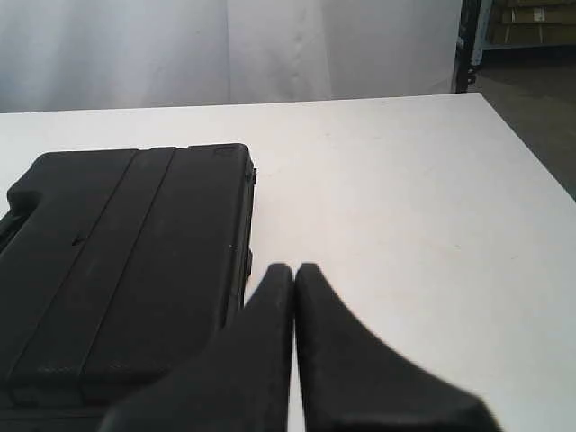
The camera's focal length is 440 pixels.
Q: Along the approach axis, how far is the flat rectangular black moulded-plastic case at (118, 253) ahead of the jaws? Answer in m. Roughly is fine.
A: 0.19 m along the approach axis.
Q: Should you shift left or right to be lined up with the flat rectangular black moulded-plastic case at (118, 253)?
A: Pretty sure it's left.
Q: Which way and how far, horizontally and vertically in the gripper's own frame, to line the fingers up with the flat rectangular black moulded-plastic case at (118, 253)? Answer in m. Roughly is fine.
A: Go 0.12 m to the left and 0.08 m down.
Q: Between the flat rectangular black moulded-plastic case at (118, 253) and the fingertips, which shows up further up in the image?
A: The flat rectangular black moulded-plastic case at (118, 253) is further up in the image.
